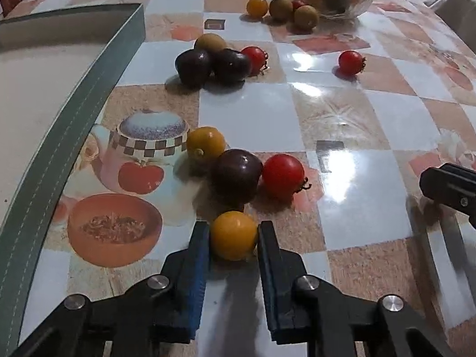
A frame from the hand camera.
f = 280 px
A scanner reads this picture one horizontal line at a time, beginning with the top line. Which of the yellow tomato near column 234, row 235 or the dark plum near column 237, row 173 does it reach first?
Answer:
the dark plum
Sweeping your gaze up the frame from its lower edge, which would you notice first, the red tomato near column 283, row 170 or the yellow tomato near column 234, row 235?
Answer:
the yellow tomato
